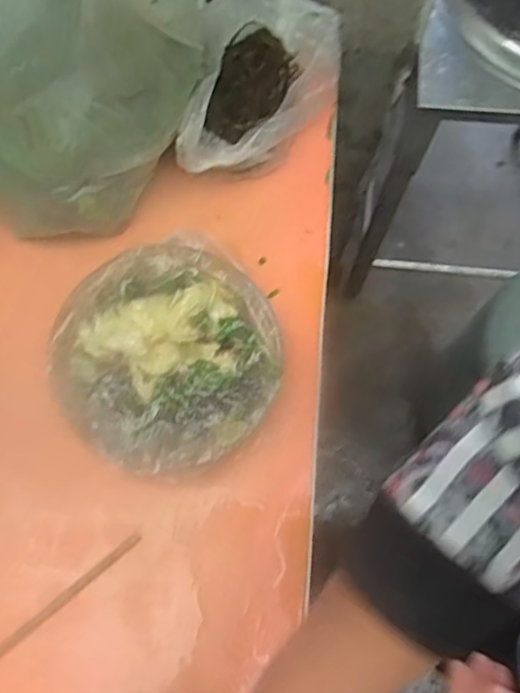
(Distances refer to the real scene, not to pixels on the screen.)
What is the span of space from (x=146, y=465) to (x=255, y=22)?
17.98 inches

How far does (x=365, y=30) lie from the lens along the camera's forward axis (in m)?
0.682

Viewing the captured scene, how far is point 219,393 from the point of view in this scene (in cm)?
47.7

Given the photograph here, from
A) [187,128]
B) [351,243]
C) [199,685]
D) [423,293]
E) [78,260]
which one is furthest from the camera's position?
[423,293]

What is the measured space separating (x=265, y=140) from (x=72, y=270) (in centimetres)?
23.4

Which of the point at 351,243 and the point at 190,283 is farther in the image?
the point at 351,243

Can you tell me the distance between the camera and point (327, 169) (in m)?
0.630

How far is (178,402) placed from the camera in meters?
0.474

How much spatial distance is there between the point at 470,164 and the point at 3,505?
1387 mm

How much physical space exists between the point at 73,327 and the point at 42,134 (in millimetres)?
160

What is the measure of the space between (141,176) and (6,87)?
0.453ft

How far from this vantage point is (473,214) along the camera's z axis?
5.291 ft

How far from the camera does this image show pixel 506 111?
704 mm

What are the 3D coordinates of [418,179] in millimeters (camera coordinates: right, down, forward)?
(421, -445, 1561)

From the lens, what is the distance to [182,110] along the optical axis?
1.706 feet

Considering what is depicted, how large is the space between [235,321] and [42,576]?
0.279 m

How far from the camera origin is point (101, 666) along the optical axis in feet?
1.531

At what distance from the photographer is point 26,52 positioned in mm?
445

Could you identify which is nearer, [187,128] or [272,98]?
[187,128]

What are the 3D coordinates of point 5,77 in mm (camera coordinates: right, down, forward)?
(-201, -212, 454)

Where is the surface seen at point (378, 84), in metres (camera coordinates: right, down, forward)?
(0.155, -0.342, 0.765)

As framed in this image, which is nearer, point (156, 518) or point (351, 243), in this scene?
point (156, 518)

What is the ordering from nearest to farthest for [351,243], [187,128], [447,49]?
[187,128] → [447,49] → [351,243]
